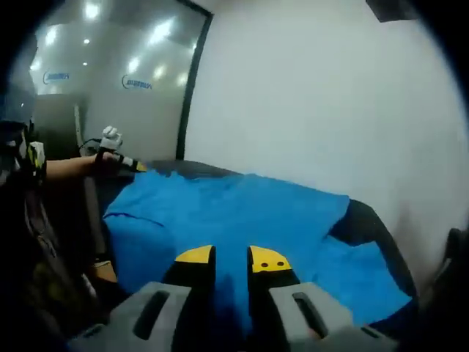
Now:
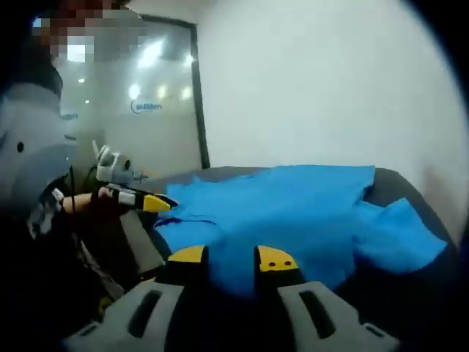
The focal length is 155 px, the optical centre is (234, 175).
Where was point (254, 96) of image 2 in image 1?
[237, 93]
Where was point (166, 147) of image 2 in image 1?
[145, 127]
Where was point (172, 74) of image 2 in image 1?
[173, 57]
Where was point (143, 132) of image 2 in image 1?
[127, 107]
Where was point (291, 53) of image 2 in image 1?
[285, 57]
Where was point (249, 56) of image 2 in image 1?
[245, 54]
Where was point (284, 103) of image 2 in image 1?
[263, 105]
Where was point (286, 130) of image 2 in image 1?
[257, 133]
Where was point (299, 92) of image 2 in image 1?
[281, 96]
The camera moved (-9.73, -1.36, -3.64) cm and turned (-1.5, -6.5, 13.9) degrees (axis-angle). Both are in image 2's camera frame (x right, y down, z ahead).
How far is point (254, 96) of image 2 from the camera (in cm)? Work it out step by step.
In image 1: (237, 93)
Lens distortion: too large to triangulate
Depth by eye ≈ 62.5 cm
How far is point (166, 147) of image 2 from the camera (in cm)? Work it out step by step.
In image 1: (145, 127)
Lens distortion: too large to triangulate
Depth by eye ≈ 98.1 cm
